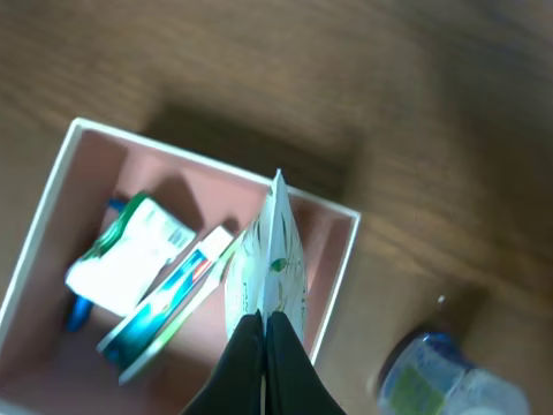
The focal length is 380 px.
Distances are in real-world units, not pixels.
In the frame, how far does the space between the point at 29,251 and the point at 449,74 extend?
1.155ft

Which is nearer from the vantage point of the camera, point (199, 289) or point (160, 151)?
point (160, 151)

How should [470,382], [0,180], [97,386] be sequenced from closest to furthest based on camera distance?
[470,382]
[97,386]
[0,180]

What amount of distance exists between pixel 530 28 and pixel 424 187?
170mm

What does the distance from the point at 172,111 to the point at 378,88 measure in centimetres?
18.0

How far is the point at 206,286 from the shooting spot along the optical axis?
0.308 meters

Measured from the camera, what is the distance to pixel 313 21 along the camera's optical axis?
330mm

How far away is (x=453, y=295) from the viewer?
31.7 cm

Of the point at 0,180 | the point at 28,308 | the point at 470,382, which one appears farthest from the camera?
the point at 0,180

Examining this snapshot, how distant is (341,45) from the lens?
0.329m

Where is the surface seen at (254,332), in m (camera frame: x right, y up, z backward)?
(-0.005, -0.027, -0.080)

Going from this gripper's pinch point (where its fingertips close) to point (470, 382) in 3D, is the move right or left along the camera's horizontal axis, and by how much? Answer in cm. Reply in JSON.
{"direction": "right", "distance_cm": 11.6}

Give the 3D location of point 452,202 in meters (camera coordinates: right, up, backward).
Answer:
(0.149, 0.004, -0.322)

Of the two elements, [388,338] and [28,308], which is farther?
[388,338]

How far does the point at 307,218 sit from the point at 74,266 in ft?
0.599

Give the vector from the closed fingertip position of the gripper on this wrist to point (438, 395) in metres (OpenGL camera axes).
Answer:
(0.101, -0.079, -0.132)

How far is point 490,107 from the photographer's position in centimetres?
32.7

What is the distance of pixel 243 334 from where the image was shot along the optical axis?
3.10 inches

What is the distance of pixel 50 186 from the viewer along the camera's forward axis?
22.7cm

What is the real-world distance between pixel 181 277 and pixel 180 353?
0.068m

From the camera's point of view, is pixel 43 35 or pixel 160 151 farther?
pixel 43 35

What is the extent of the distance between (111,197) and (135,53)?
0.129 meters

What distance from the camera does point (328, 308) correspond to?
0.749 feet

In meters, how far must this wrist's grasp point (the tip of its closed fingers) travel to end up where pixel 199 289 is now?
0.225

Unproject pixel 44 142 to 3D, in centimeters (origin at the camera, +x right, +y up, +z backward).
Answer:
(-20.4, 5.7, -31.8)

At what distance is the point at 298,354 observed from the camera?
0.071 m

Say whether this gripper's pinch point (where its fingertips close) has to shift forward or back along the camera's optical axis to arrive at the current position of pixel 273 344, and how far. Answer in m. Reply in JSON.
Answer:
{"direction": "back", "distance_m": 0.021}
